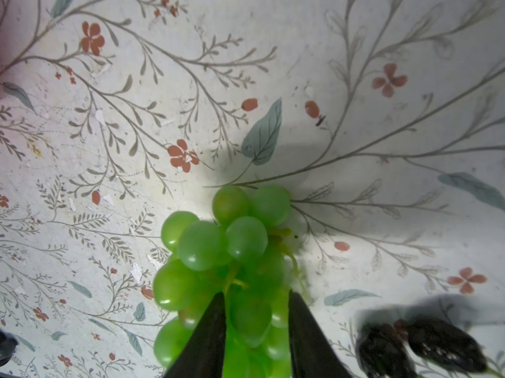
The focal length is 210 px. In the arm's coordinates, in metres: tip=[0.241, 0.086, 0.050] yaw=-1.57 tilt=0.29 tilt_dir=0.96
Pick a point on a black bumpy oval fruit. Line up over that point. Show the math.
Black bumpy oval fruit: pixel (383, 358)
Where the gripper would land: (271, 251)
Gap right in the picture ≈ 0.065 m
Gap up in the picture ≈ -0.038 m
Picture right, in the arm's axes = (cos(yaw), sin(yaw)) = (cos(-1.57), sin(-1.57)) = (0.001, -1.000)
Picture up, in the arm's axes = (-sin(yaw), cos(yaw)) = (1.000, 0.001)
Move = gap right * picture right + gap up * picture up = 0.065 * (0.001, -1.000) + (-0.038) * (1.000, 0.001) = (-0.038, -0.065) m
Target = tip + move = (0.241, 0.086) + (-0.038, -0.065) = (0.203, 0.021) m
Length of the move = sqrt((-0.038)^2 + (-0.065)^2) = 0.075 m
Lined up before the move (within 0.02 m)? 0.075 >= 0.02, so no
